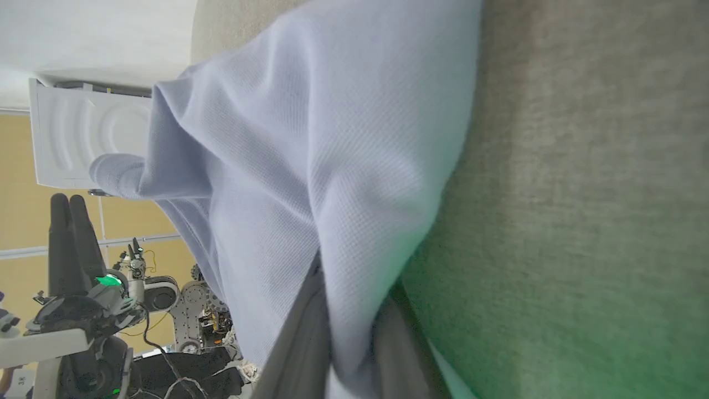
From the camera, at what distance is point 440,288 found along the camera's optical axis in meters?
0.091

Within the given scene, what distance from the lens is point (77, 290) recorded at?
0.703 feet

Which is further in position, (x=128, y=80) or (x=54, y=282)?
(x=128, y=80)

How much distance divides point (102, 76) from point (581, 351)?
156.3 cm

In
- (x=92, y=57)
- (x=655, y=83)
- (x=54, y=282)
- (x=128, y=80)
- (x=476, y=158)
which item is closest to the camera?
(x=655, y=83)

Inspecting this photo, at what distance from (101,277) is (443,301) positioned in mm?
289

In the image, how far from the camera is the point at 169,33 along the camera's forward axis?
2.596 ft

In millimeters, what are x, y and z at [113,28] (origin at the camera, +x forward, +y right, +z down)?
(755, -693, -494)

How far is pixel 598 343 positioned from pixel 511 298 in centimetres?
2.0

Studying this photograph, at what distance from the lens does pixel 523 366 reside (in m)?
0.073

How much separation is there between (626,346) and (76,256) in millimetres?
332

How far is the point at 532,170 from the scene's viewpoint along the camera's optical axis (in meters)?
0.066

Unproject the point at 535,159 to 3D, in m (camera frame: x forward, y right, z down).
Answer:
(0.065, 0.044, -0.009)

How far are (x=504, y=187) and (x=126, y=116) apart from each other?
1.676 m

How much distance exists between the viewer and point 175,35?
80.9 centimetres

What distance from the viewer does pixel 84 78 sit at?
107.7 centimetres

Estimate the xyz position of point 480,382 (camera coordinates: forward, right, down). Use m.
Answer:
(0.083, 0.040, 0.057)

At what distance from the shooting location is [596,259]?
0.058 meters

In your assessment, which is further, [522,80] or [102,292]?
[102,292]

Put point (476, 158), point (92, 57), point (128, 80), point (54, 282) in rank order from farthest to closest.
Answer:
point (128, 80) > point (92, 57) > point (54, 282) > point (476, 158)

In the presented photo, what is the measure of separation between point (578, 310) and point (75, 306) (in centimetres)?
32.0

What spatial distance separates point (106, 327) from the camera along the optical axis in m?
0.235

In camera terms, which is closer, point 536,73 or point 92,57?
point 536,73
